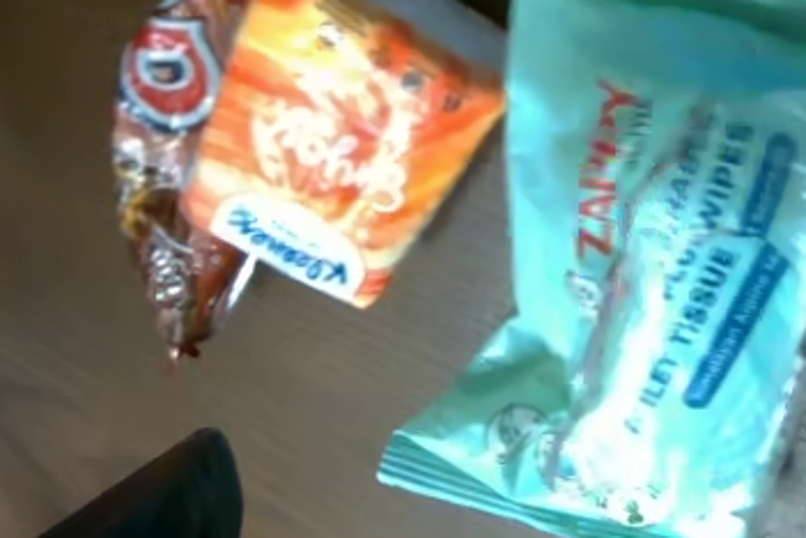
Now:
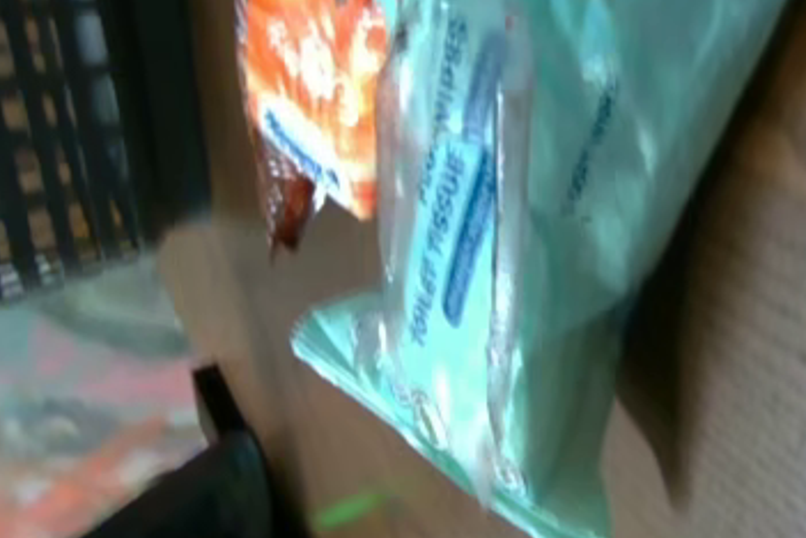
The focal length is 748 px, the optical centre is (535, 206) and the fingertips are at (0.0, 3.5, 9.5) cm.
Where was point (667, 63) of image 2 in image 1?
out of view
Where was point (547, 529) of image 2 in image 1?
out of view
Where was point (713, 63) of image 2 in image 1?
out of view
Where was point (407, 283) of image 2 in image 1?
[617, 378]
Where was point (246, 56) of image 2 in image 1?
[191, 142]
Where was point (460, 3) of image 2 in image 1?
[736, 106]
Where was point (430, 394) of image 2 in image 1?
[641, 480]
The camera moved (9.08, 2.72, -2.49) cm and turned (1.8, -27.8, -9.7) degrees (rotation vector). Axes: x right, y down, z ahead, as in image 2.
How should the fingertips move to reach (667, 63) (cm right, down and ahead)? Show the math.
Same point in image 1: out of view, so can't triangulate
Estimated depth ≈ 10.1 cm
Right of the camera = (x − centre x) × depth ÷ focal length = (667 − 535) × 10.1 ÷ 748 = 1.8 cm
Down from the camera = (y − centre y) × depth ÷ focal length = (63 − 206) × 10.1 ÷ 748 = -1.9 cm
Offset = (right, down, depth) − fingertips = (1.8, -1.9, 10.1) − (0.0, 3.5, 9.5) = (1.8, -5.4, 0.6) cm
Would closing now pinch that exact spot? no
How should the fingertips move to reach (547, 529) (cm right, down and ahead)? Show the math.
Same point in image 1: out of view, so can't triangulate
Estimated depth ≈ 14.2 cm
Right of the camera = (x − centre x) × depth ÷ focal length = (547 − 535) × 14.2 ÷ 748 = 0.2 cm
Down from the camera = (y − centre y) × depth ÷ focal length = (529 − 206) × 14.2 ÷ 748 = 6.1 cm
Offset = (right, down, depth) − fingertips = (0.2, 6.1, 14.2) − (0.0, 3.5, 9.5) = (0.2, 2.6, 4.7) cm
Would closing now pinch that exact spot? no
